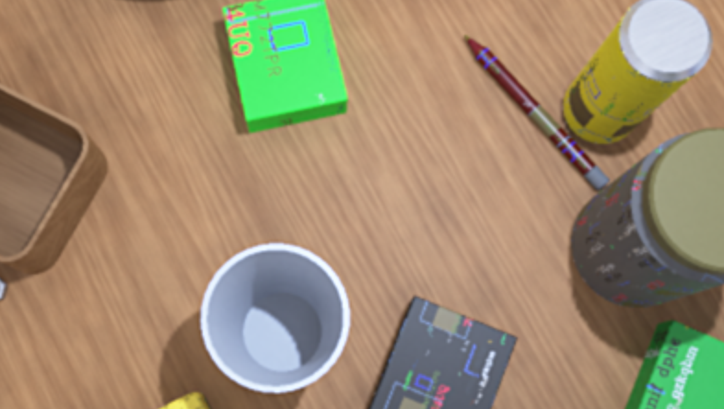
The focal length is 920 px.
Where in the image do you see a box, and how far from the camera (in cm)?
(699, 402), 59.8 cm

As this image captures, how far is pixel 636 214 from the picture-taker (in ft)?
1.693

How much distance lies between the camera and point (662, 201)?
1.637 feet

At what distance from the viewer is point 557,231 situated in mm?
648

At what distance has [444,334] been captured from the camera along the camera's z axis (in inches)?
23.60

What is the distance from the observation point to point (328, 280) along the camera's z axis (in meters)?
0.538

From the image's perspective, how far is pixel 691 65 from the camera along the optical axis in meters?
0.535

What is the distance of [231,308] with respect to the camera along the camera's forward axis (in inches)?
22.66

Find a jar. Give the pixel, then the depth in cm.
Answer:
(686,220), 49.7 cm

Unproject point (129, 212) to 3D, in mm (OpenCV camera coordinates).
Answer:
(-162, 6, 638)

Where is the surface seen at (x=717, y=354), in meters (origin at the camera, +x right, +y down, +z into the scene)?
(0.229, 0.097, 0.605)

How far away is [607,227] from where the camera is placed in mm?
562
